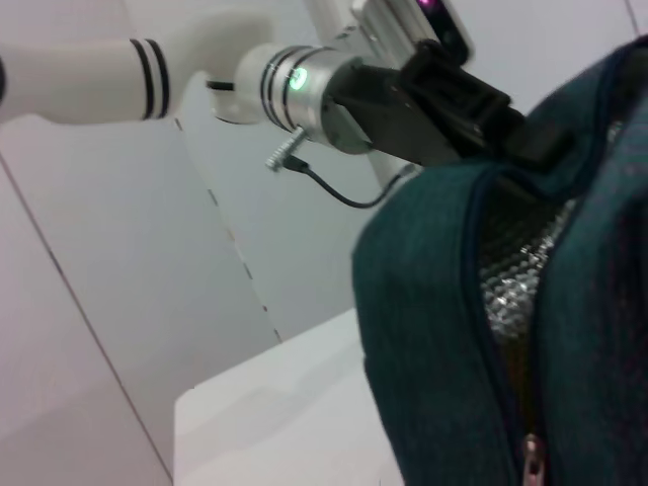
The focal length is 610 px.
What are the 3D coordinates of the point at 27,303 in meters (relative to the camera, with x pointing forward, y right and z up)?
(1.354, -0.663, -0.128)

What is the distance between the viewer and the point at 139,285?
4.575ft

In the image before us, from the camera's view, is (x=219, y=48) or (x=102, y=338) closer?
(x=219, y=48)

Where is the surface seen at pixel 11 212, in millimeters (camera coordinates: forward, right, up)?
(1335, -688, 71)

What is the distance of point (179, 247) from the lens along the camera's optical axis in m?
1.404

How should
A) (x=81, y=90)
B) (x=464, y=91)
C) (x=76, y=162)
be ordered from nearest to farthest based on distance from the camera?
(x=464, y=91) < (x=81, y=90) < (x=76, y=162)

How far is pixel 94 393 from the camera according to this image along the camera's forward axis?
4.571 ft

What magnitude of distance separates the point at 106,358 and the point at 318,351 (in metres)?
0.909

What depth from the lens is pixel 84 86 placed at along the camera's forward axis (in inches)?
17.61

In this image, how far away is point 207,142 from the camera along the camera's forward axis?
1374mm

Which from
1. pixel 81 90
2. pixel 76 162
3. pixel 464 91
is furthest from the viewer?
pixel 76 162

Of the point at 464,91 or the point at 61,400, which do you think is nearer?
the point at 464,91

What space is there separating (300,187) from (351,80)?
103.8cm

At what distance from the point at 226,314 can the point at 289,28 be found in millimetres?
651

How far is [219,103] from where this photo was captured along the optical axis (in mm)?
501

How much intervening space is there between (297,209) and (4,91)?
999 millimetres

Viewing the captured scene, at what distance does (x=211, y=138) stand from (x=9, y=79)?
3.189ft

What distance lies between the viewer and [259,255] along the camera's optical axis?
142.5cm

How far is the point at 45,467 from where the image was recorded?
1382mm

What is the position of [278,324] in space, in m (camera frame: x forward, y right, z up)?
(1.453, -0.124, -0.189)

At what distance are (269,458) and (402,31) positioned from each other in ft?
1.064

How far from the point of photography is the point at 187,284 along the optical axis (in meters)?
1.413

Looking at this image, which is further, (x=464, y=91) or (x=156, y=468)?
(x=156, y=468)
